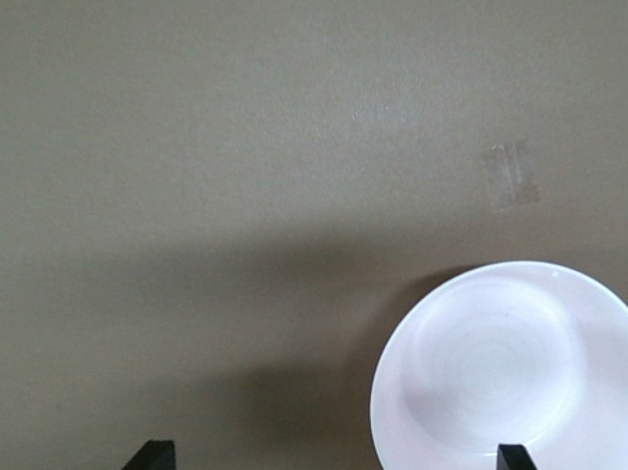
Direction to move the gripper sideways, toward the small pale scrap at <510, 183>: right.
Best lateral move for the gripper to clear the white bowl at <526, 354>: left.
In image terms, the vertical direction the small pale scrap must move to reach the white bowl at <526, 354> is down.
